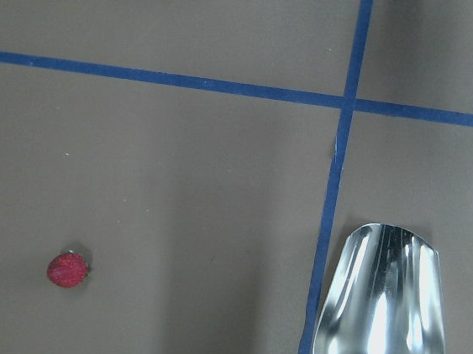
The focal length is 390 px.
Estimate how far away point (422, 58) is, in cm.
30.9
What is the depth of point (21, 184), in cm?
35.9
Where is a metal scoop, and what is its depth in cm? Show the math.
Position in the image: (379, 340)
Edges: (322, 312), (442, 312)
Span in the image = 442 - 322 = 120 px
True span ≈ 9.3 cm
Distance = focal length × true span / span in the image = 390 × 9.3 / 120 = 30.2 cm
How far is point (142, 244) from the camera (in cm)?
34.8
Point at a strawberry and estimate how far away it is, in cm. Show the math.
Position in the image: (67, 272)
Edges: (55, 257), (80, 282)
Span in the image = √((80 - 55)² + (282 - 257)²) = 35 px
True span ≈ 3.0 cm
Distance = focal length × true span / span in the image = 390 × 3.0 / 35 = 33.4 cm
